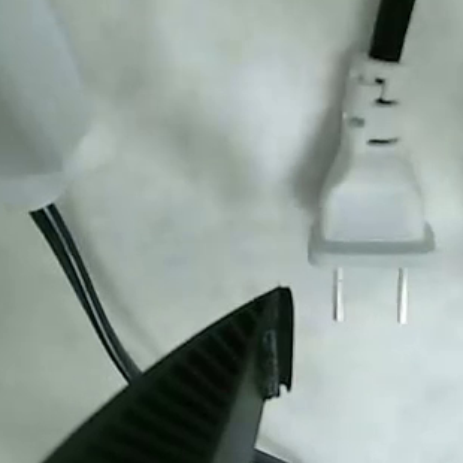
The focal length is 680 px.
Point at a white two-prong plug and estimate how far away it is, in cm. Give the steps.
Pixel: (371, 220)
Edge pixels: (326, 182), (423, 206)
Apparent size = sqrt((423 - 326)**2 + (206 - 182)**2) = 100 px
True size ~ 1.9 cm
Depth = focal length * true size / apparent size = 680 * 1.9 / 100 = 12.9 cm
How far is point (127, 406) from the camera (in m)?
0.10
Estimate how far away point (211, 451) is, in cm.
9.0
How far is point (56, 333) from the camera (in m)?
0.17
